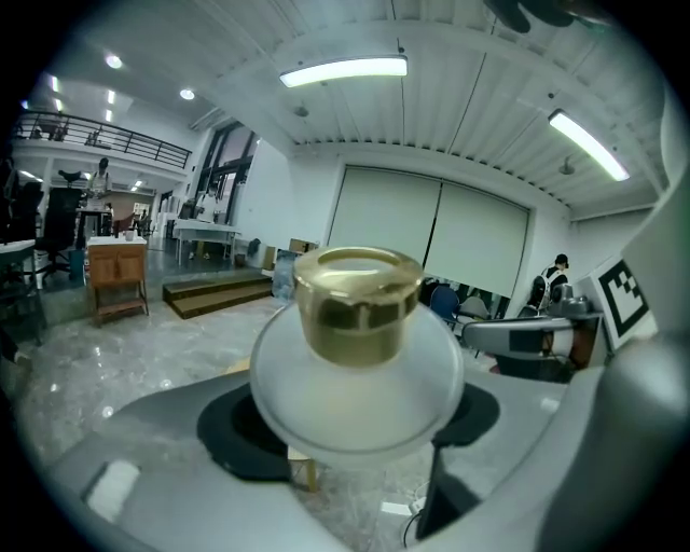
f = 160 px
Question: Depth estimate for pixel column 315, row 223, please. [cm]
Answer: 258.7 centimetres.

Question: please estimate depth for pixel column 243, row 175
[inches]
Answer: 131.0 inches.

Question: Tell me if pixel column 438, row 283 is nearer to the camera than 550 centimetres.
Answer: Yes.

